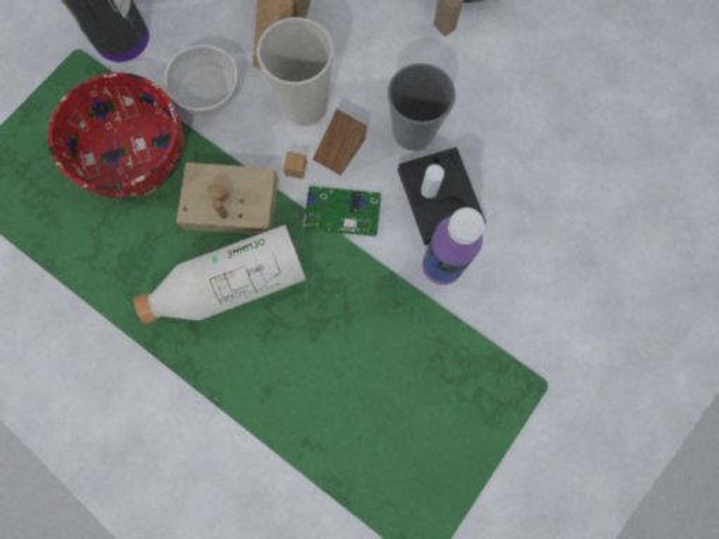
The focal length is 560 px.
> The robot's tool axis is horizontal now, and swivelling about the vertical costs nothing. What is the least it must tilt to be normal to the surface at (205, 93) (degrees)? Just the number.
90
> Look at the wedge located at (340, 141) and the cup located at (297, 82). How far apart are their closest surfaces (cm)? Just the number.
1.5
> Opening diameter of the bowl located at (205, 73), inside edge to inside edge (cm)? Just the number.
8.1
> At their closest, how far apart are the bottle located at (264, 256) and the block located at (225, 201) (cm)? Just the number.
0.7
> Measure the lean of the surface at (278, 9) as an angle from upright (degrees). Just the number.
45
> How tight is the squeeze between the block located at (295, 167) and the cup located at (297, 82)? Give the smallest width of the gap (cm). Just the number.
4.3
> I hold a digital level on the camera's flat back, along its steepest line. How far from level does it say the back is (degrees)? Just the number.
14
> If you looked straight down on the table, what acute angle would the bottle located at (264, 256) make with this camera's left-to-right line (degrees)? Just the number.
22
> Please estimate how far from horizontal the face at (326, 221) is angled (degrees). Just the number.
0
